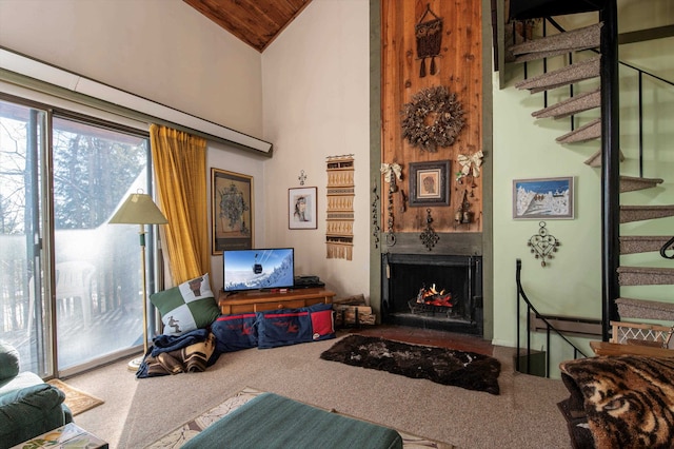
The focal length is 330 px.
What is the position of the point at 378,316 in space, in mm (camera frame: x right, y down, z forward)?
(520, 1152, 4109)

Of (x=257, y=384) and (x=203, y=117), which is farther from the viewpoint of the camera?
(x=203, y=117)

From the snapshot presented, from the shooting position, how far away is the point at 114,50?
2.98 m

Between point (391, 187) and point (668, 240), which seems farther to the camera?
point (391, 187)

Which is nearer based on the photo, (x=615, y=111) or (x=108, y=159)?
(x=615, y=111)

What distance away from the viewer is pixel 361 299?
412 cm

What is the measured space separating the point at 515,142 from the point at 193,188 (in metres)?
3.51

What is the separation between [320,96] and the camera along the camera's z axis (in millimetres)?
4508

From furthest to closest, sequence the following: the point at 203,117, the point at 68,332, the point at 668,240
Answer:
the point at 203,117, the point at 68,332, the point at 668,240

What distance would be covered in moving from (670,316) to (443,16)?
3.54 m

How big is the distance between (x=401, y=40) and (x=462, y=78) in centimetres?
94

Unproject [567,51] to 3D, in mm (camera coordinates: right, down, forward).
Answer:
(1903, -1433, 2719)

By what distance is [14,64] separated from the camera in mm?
2248

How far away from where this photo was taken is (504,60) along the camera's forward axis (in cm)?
311

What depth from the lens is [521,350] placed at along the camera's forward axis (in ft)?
10.9

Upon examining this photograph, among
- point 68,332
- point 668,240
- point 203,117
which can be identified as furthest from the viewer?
point 203,117

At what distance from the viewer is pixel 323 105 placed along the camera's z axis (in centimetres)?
449

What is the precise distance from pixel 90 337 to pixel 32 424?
1.72 m

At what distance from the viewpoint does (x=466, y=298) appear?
12.3 feet

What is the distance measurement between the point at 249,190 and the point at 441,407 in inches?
140

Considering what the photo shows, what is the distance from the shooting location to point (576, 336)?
3170 millimetres

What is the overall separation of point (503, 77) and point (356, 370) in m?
3.20

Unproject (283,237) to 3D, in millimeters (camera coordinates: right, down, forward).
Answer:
(-777, 192, 4801)
